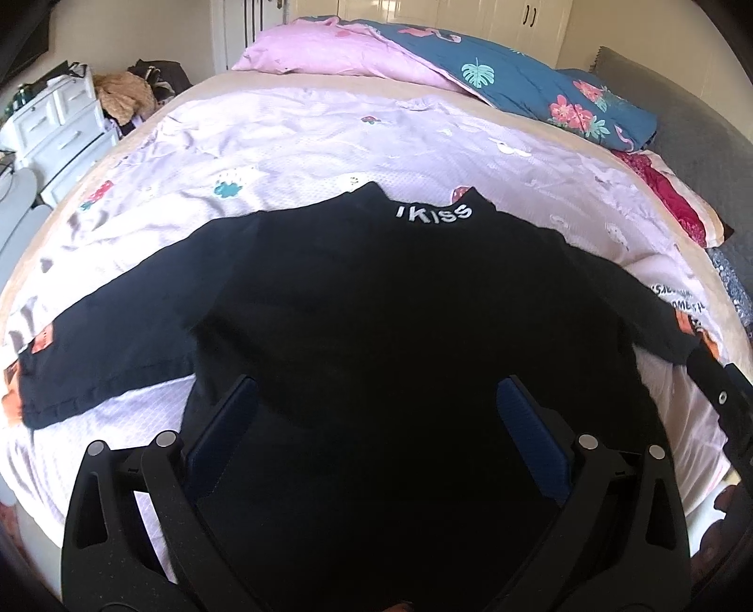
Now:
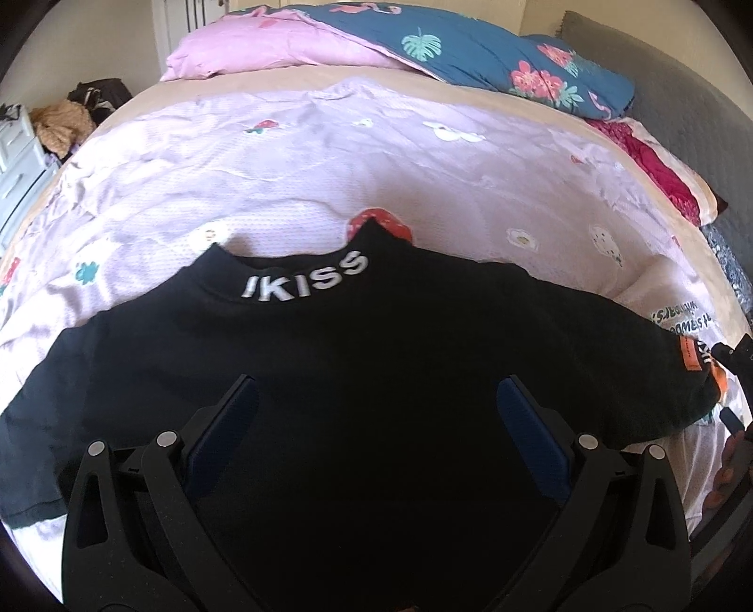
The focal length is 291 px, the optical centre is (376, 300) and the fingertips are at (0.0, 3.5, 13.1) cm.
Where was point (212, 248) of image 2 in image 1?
[370, 185]
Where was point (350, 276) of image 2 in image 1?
[461, 218]
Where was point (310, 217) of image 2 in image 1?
[426, 183]
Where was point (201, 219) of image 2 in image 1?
[341, 170]
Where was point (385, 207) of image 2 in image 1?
[474, 187]
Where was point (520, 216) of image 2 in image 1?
[558, 208]
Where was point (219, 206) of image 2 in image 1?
[354, 165]
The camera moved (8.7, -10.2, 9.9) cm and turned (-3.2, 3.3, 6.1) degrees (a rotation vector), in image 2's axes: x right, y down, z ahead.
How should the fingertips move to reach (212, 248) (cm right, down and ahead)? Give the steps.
In image 1: (370, 185)
Lens distortion: too large to triangulate
Depth by eye: about 19.5 cm
Right of the camera: about -12.5 cm
Down from the camera: about -3.9 cm
Offset = (right, down, depth) - fingertips = (-12.5, -3.9, 19.5) - (0.0, 3.5, 13.1) = (-12.5, -7.4, 6.4) cm
Between the fingers? no
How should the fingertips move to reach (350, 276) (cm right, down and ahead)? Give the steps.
In image 1: (461, 218)
Lens distortion: too large to triangulate
Depth by eye: about 21.1 cm
Right of the camera = (x - centre x) * depth / focal length = (350 - 376) * 21.1 / 291 = -1.9 cm
Down from the camera = (y - centre y) * depth / focal length = (276 - 300) * 21.1 / 291 = -1.7 cm
Offset = (right, down, depth) - fingertips = (-1.9, -1.7, 21.1) - (0.0, 3.5, 13.1) = (-1.9, -5.2, 8.0) cm
Between the fingers? no
